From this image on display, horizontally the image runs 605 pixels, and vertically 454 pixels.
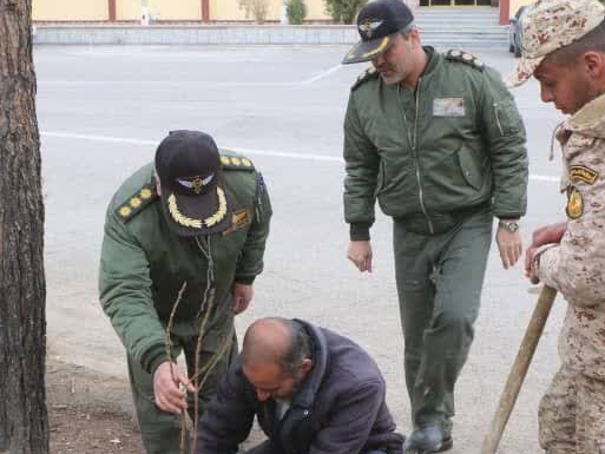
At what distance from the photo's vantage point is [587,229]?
2.53 metres

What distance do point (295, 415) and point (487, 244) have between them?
1.41 metres

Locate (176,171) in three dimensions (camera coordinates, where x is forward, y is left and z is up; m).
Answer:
(3.39, 0.43, 0.19)

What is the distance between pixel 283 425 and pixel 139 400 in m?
0.86

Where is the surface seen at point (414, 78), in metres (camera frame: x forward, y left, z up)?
(4.04, -0.46, 0.61)

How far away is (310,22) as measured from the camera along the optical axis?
36.9 m

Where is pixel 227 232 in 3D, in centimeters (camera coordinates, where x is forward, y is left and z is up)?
(367, 28, -2)

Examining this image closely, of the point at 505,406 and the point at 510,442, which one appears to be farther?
the point at 510,442

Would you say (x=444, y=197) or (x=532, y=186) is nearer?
(x=444, y=197)

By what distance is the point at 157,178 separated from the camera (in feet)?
11.5

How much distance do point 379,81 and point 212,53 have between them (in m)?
24.7

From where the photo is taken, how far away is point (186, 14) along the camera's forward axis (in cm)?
3892

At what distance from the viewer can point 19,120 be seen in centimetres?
364

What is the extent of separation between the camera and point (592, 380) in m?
2.76

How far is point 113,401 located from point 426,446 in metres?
1.62

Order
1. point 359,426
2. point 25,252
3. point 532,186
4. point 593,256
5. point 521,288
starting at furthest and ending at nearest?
point 532,186 > point 521,288 > point 25,252 > point 359,426 > point 593,256

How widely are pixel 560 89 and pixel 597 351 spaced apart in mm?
733

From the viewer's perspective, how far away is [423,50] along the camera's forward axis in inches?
161

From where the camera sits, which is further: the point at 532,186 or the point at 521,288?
the point at 532,186

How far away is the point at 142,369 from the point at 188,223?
664 millimetres

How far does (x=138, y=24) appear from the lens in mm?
37925

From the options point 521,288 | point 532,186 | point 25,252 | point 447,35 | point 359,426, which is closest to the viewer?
point 359,426

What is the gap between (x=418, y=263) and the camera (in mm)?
4245
